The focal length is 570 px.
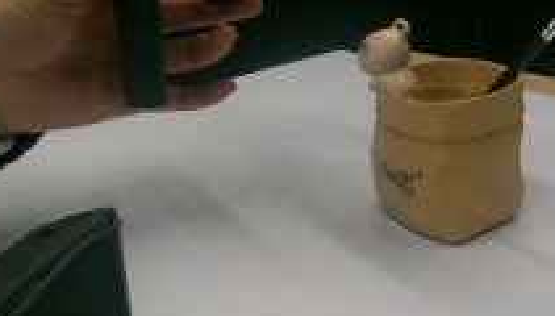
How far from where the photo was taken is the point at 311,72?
638 millimetres

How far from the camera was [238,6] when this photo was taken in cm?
33.8

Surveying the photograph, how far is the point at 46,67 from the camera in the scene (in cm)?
31.6

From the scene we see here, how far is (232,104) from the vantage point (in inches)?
22.58

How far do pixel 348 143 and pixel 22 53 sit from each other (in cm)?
22.6

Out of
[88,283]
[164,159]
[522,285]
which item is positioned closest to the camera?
[88,283]

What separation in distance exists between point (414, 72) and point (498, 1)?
3.753 feet

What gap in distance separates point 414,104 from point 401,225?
7.7cm

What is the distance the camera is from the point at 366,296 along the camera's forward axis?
258 mm

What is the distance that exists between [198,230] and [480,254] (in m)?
0.16

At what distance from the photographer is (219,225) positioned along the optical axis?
346mm

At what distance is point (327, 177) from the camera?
38.4 centimetres

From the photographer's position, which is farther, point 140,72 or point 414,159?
point 140,72

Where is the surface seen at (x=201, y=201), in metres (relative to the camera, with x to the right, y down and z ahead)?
(-0.048, 0.029, 0.380)

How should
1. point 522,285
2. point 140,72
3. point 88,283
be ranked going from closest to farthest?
point 88,283
point 522,285
point 140,72

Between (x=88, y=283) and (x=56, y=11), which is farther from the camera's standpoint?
(x=56, y=11)

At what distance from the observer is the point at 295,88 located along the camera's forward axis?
58.9cm

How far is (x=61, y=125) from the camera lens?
0.34 meters

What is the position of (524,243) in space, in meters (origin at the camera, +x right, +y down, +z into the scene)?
(0.125, 0.043, 0.273)

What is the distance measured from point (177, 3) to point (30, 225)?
17.3cm

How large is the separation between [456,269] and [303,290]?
0.07 m

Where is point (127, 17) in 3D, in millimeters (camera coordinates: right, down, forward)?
(-73, -70, 300)

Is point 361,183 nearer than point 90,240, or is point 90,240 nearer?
point 90,240
